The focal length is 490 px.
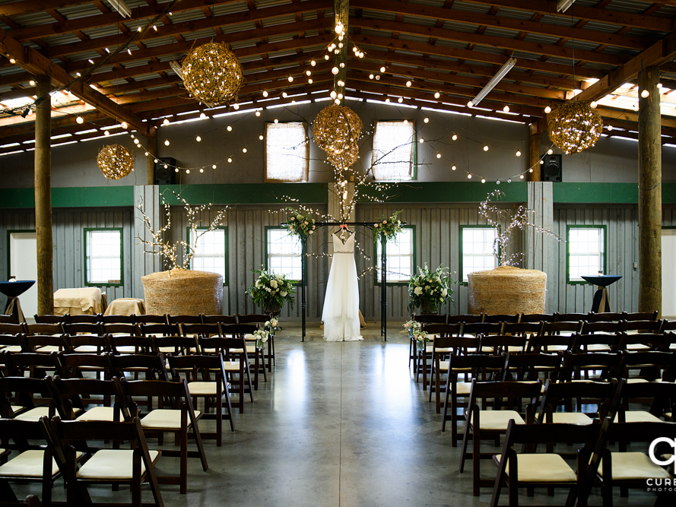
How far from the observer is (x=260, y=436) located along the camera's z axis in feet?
14.6

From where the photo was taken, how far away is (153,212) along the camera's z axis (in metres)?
12.2

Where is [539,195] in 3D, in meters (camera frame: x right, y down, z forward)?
(4.93, -1.42, 11.92)

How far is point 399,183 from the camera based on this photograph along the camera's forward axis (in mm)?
12003

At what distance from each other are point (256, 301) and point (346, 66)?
541cm

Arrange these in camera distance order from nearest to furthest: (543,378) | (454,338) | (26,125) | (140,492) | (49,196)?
(140,492) < (454,338) < (543,378) < (49,196) < (26,125)

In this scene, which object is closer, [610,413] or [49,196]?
[610,413]

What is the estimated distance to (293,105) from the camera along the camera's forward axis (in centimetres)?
1277

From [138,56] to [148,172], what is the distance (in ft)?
14.8

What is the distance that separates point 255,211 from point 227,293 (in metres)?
2.21

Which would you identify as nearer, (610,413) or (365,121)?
(610,413)

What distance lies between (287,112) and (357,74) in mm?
2412

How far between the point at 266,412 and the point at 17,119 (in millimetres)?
9565

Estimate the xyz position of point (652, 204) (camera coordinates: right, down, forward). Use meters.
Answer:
(4.98, -0.79, 7.72)

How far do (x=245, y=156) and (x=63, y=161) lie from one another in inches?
187

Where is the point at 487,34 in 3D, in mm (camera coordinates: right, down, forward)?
(2610, -3836, 8530)

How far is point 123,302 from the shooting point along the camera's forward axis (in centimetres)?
1081

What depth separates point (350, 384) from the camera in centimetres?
623

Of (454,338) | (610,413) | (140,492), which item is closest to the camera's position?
(140,492)

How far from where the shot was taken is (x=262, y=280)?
10.4 m

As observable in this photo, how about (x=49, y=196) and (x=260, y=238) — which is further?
(x=260, y=238)

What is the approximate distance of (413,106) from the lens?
12.6m

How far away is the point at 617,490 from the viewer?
3.40m
